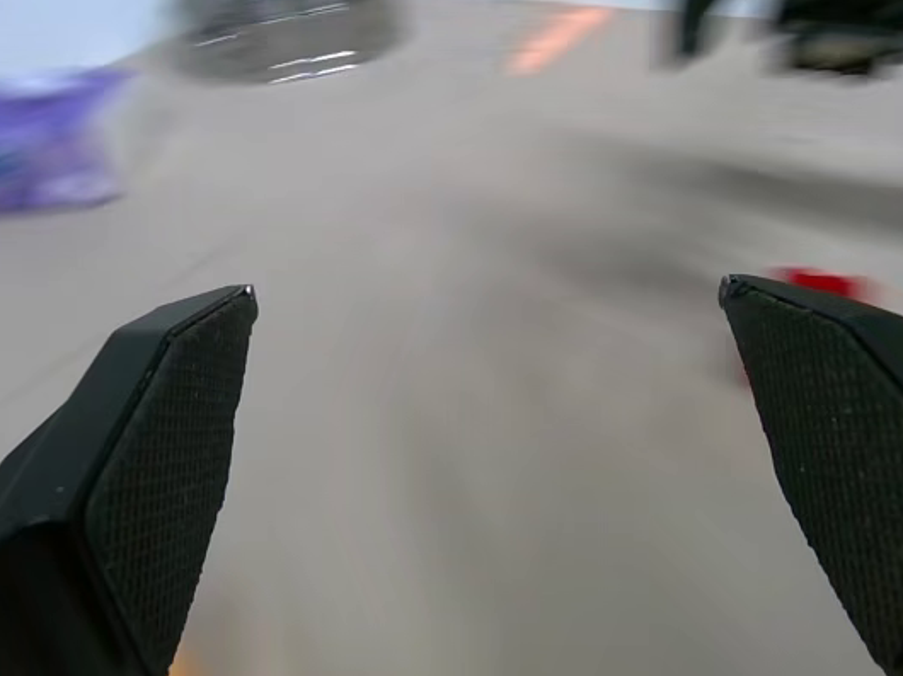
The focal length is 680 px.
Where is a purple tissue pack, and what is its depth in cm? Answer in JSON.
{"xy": [5, 145], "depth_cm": 41.1}
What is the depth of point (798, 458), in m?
0.08
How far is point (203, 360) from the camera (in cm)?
8.1
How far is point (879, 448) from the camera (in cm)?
6.7
